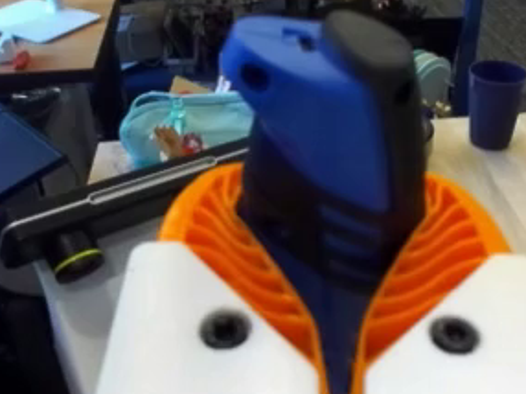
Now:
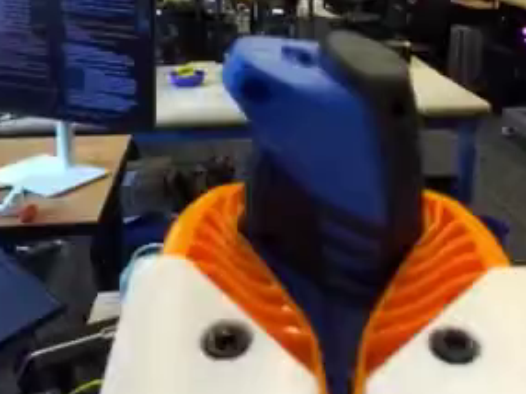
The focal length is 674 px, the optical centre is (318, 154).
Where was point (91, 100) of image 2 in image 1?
out of view
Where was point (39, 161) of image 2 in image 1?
[27, 5]
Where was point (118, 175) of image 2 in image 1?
[112, 21]
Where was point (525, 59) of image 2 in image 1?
out of view
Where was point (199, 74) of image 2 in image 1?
out of view
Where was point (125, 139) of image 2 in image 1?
out of view
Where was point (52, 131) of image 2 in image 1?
out of view
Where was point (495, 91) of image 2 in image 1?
out of view
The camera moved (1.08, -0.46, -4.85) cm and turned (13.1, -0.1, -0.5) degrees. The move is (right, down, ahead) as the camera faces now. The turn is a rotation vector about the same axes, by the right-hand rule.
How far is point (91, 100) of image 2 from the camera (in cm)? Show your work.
Same point in image 1: out of view, so can't triangulate
Depth by eye ≈ 156.7 cm
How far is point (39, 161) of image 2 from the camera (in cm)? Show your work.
Same point in image 1: (27, 5)
Lens distortion: small
Corrected for the turn = (27, 5) rotated by (-13.1, 0.1, 0.5) degrees = (36, 159)
Parallax in x = 36 − 39 = -3 px, too small to triangulate
Depth by eye ≈ 178.9 cm
